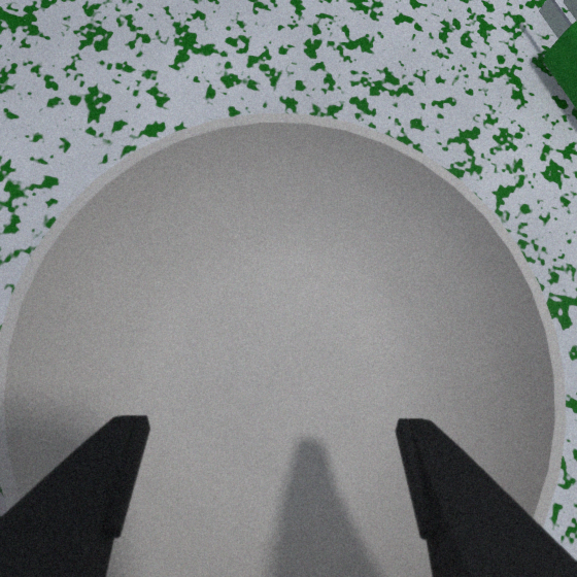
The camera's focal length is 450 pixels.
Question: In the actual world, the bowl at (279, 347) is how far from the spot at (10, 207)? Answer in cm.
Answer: 10

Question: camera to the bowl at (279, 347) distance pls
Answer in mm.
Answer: 143

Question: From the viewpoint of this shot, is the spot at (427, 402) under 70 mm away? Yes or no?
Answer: No.

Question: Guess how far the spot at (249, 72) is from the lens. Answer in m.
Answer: 0.17

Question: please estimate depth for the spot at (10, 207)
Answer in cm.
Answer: 15

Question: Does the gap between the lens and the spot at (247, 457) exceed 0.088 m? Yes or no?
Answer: Yes.

